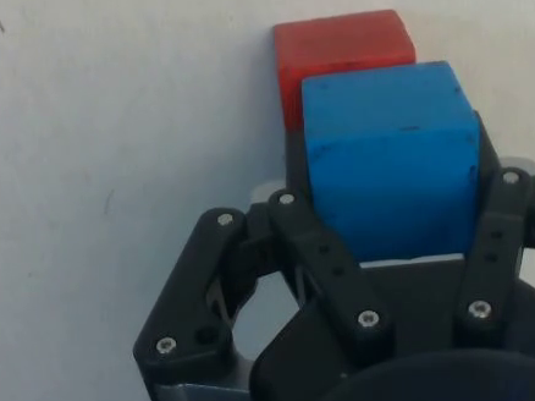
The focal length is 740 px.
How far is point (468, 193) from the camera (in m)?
0.197
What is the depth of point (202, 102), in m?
0.310
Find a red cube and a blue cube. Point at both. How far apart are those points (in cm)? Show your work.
Red cube: at (342, 47), depth ≈ 26.1 cm
Blue cube: at (391, 155), depth ≈ 19.3 cm
Difference in the image plane ≈ 4.8 cm
Depth difference = 26.1 − 19.3 = 6.8 cm
Total distance = √(difference in the image plane² + depth difference²) = √(4.8² + 6.8²) = 8.3 cm
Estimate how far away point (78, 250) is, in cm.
34.9
